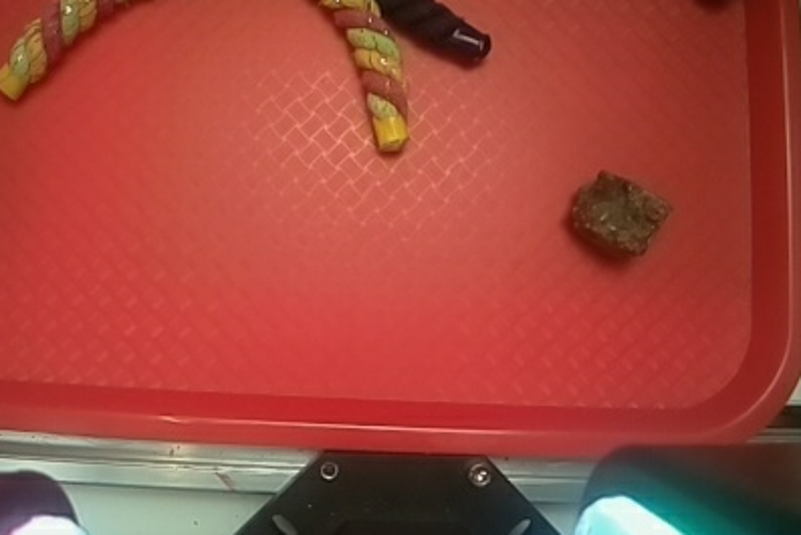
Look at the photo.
1. Which way does the rock travel if it's shoved outward, away from the photo's middle, right or left?
Right.
2. If this photo were printed mirror-reversed across a two-page spread, which page would the rock be on, left or right?
Left.
